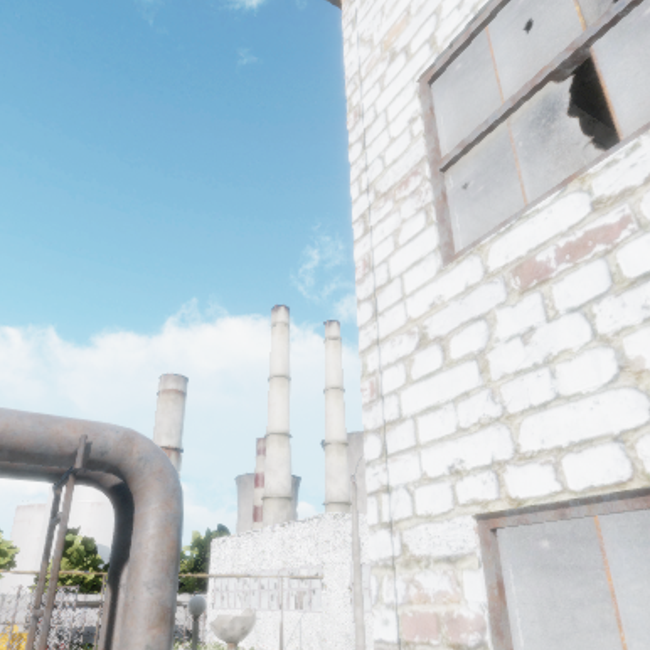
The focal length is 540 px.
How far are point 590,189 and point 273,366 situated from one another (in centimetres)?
5412

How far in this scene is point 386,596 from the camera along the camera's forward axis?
3.93 m

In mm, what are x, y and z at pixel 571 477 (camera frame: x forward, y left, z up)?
(2967, -1338, -837)

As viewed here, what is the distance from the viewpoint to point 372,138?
574 cm

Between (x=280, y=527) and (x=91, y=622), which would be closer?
(x=280, y=527)

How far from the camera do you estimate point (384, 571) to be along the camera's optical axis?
4.01 meters

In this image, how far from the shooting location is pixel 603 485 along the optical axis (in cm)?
281

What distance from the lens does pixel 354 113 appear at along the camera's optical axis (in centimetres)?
624

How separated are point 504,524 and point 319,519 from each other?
99.6ft

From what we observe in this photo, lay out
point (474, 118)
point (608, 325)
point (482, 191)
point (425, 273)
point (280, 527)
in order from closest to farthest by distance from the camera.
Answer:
point (608, 325) → point (425, 273) → point (482, 191) → point (474, 118) → point (280, 527)

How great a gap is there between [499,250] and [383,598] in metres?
2.68

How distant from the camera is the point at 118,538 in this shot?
6863 mm

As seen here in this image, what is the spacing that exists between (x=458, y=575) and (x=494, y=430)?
3.13 feet

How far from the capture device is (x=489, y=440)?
3.50 metres

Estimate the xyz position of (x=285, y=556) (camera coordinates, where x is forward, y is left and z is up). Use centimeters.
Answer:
(3397, 259, -1495)

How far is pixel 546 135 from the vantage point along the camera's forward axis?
8.50 m

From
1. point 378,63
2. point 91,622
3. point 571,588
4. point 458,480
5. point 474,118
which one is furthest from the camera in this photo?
point 91,622

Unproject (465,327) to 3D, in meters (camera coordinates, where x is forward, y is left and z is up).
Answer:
(3.93, -1.00, -0.03)

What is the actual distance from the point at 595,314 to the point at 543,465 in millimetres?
908

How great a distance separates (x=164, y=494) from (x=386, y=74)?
5.33 m

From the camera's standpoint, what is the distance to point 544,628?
4487 mm

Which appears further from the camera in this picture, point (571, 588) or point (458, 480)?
point (571, 588)

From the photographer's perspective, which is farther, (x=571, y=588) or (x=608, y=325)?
(x=571, y=588)
